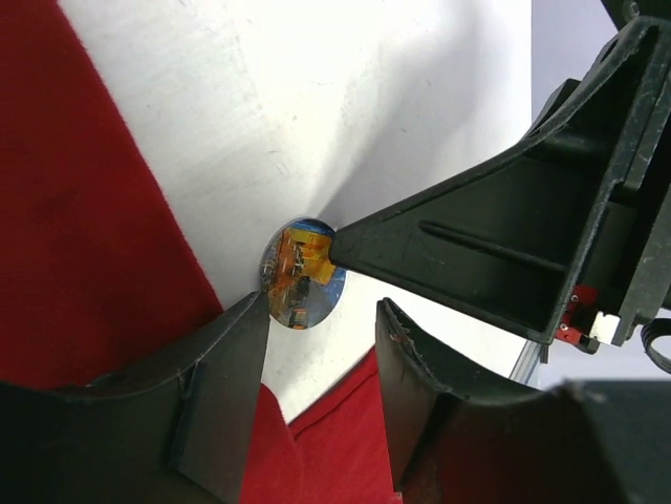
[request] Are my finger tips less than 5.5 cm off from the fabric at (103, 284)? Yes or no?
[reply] no
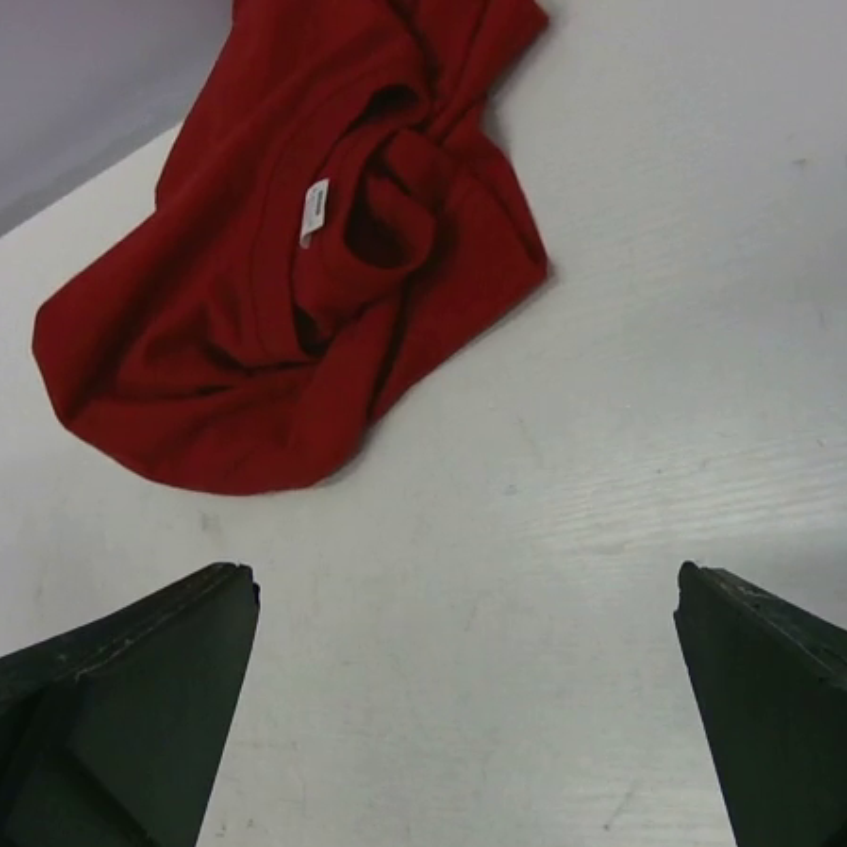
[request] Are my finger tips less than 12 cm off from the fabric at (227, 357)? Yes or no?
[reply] no
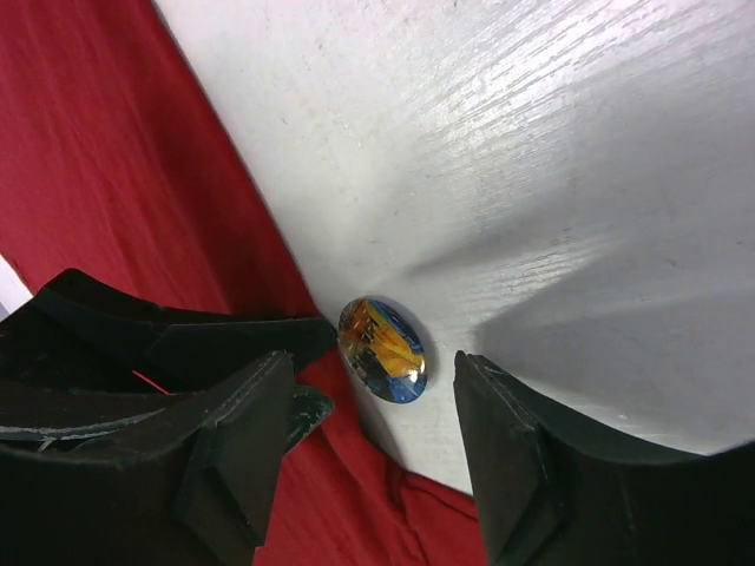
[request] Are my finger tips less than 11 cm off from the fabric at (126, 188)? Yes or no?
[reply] no
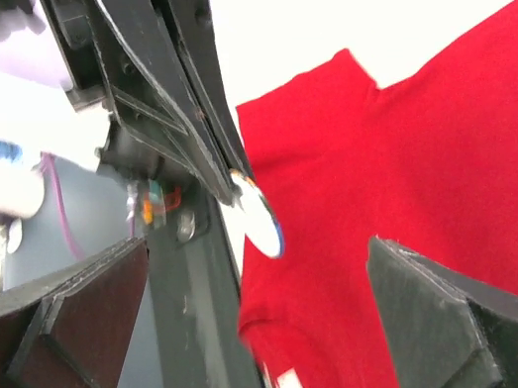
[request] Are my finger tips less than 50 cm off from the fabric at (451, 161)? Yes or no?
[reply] yes
